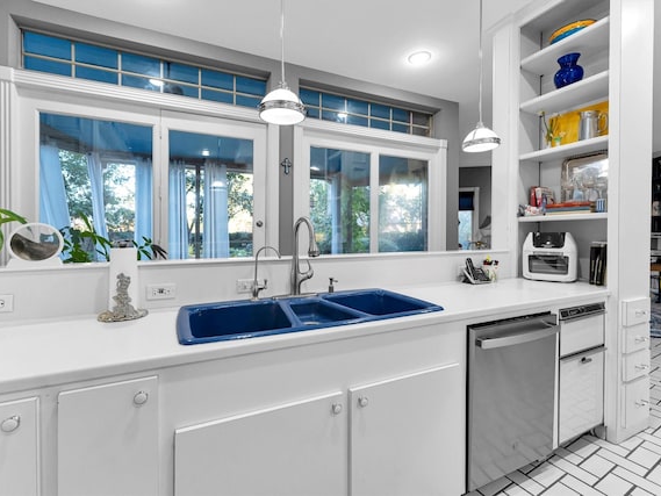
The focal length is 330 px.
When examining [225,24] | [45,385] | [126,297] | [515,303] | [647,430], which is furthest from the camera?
[225,24]

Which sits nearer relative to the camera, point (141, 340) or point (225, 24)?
point (141, 340)

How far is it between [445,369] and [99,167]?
2.91 meters

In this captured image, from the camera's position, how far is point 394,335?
123 cm

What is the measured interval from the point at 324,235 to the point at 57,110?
2.46 m

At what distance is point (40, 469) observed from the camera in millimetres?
799

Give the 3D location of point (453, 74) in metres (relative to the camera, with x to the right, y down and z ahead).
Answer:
(1.25, -1.76, 3.38)

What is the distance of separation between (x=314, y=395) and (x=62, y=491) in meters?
0.68

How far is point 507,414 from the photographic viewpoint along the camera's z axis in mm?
1459

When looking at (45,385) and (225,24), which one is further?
(225,24)

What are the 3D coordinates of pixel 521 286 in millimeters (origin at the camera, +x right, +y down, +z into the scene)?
(1172, 236, 2043)

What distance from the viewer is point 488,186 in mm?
7112

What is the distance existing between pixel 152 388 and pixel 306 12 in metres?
2.61

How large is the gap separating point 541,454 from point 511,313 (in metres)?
0.72

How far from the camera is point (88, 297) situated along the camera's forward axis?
1331 millimetres

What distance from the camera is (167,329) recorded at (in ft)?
3.78

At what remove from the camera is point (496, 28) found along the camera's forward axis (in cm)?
243

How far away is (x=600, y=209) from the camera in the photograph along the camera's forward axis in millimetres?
1966

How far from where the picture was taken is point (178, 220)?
2.92 metres

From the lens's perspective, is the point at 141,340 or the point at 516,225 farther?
the point at 516,225

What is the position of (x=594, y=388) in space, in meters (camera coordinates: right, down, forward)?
(1.43, 0.76, 1.81)

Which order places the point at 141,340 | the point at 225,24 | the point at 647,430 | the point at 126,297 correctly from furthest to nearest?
the point at 225,24 → the point at 647,430 → the point at 126,297 → the point at 141,340

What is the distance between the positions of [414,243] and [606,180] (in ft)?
7.31
